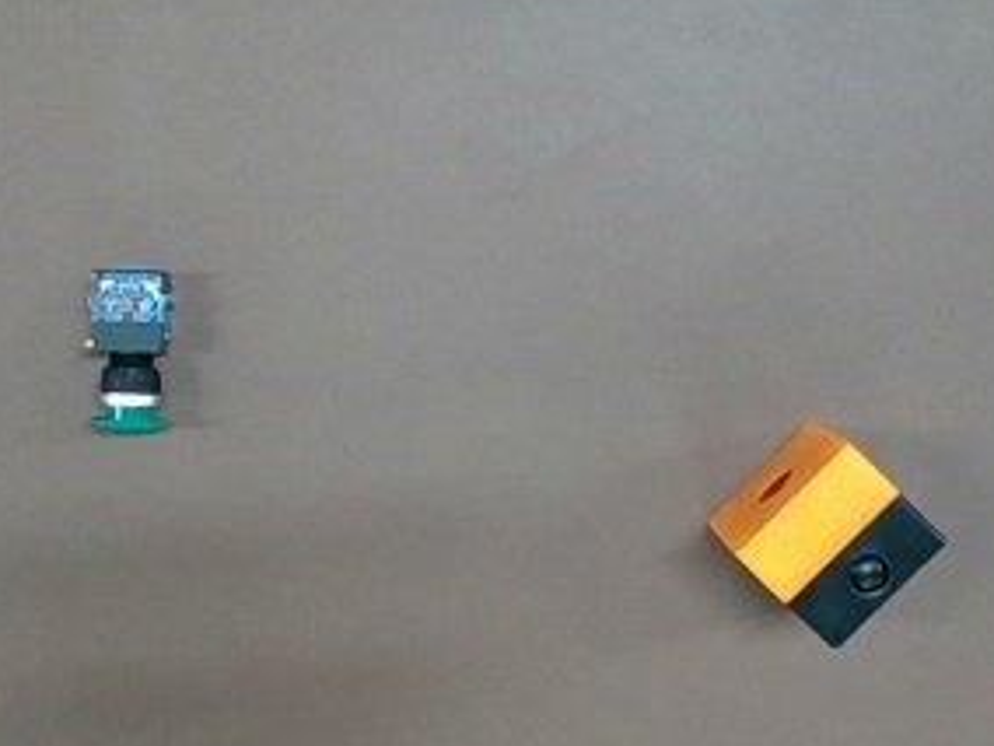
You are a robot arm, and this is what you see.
Q: How far away does the block at (820, 523) sit from the point where this was shot, in cm? Return JSON.
A: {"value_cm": 60.3}
Q: Find the true width of the block at (820, 523). [cm] Return JSON.
A: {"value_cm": 8.5}
